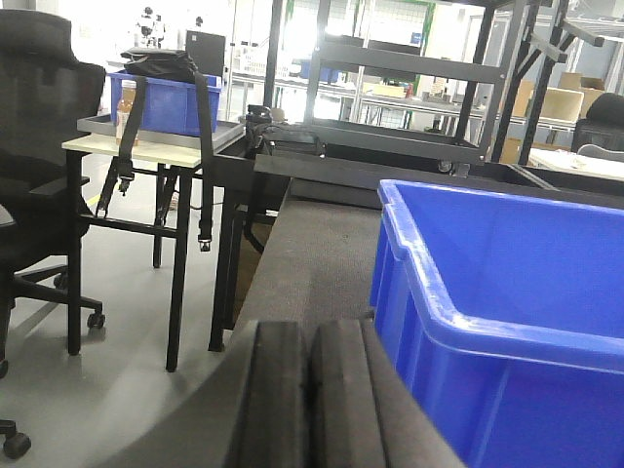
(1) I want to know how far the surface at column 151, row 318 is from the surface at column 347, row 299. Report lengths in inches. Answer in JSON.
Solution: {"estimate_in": 67.4}
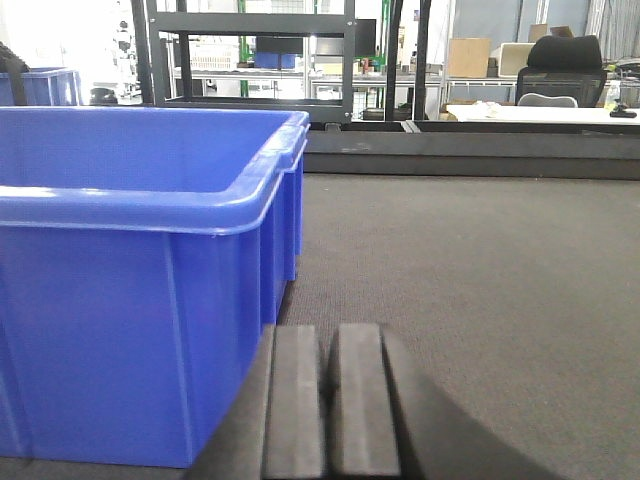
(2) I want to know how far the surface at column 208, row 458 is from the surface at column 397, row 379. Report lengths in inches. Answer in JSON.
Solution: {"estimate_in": 1.4}
